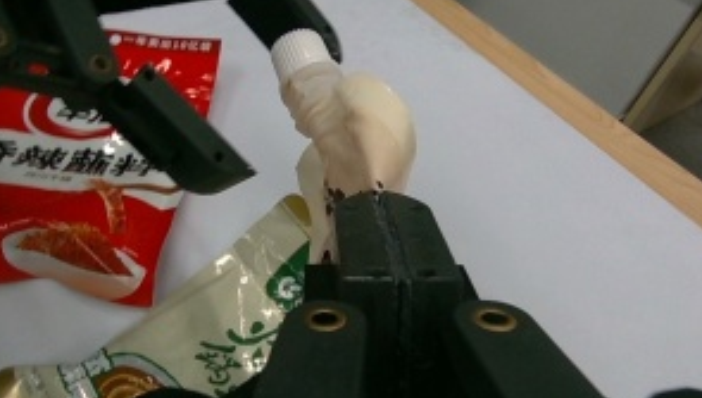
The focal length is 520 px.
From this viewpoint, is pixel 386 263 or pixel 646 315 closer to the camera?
pixel 386 263

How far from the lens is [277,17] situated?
0.588ft

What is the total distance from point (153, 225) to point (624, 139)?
1.373ft

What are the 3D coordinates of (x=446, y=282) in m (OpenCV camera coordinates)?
(0.014, 0.012, 0.078)

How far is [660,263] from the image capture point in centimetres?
35.6

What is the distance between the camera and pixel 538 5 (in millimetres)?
1499

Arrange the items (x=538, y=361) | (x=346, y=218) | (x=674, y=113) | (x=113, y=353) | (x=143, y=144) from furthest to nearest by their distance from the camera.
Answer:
(x=674, y=113) → (x=113, y=353) → (x=143, y=144) → (x=346, y=218) → (x=538, y=361)

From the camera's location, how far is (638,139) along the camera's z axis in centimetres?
48.7

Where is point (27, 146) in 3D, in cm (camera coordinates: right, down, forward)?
(-20.3, -3.3, 31.5)

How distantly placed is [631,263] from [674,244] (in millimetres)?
47

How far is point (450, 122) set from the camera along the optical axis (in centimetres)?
42.2

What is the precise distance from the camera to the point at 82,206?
0.273 meters

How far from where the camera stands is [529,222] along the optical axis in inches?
14.20

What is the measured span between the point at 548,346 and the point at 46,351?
25.1 centimetres

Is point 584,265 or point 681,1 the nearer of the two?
point 584,265

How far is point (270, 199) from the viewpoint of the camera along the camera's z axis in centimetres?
33.2

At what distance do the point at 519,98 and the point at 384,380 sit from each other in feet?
1.388
